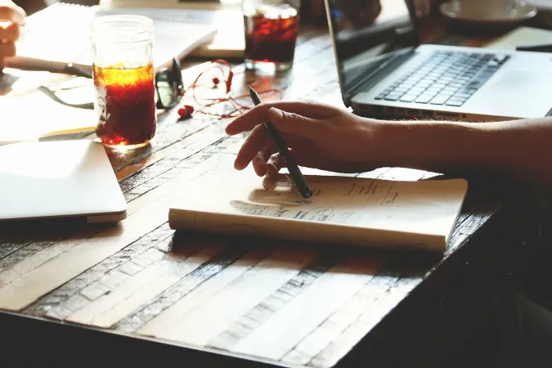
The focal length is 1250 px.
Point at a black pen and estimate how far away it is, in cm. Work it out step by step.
Pixel: (284, 154)
Opposite edges: (249, 87), (308, 197)
Size in pixels = sqrt((308 - 249)^2 + (197 - 87)^2) = 125 px
True size ≈ 10.9 cm
Distance = focal length * true size / size in pixels = 1250 * 10.9 / 125 = 109.0 cm
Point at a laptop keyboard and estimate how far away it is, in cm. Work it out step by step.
Pixel: (445, 78)
Opposite edges: (376, 98), (509, 57)
Size in pixels = sqrt((509 - 376)^2 + (98 - 57)^2) = 139 px
True size ≈ 15.6 cm
Distance = focal length * true size / size in pixels = 1250 * 15.6 / 139 = 140.3 cm
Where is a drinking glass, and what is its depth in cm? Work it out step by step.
Pixel: (123, 80)
Opposite edges: (120, 16), (128, 147)
Size in pixels = sqrt((128 - 120)^2 + (147 - 16)^2) = 131 px
True size ≈ 12.6 cm
Distance = focal length * true size / size in pixels = 1250 * 12.6 / 131 = 120.2 cm
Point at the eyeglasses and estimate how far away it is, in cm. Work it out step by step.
Pixel: (161, 87)
Opposite edges: (38, 90), (182, 83)
Size in pixels = sqrt((182 - 38)^2 + (90 - 83)^2) = 144 px
True size ≈ 15.4 cm
Distance = focal length * true size / size in pixels = 1250 * 15.4 / 144 = 133.7 cm
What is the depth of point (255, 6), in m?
1.476
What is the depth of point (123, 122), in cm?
120.2
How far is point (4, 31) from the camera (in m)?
1.422
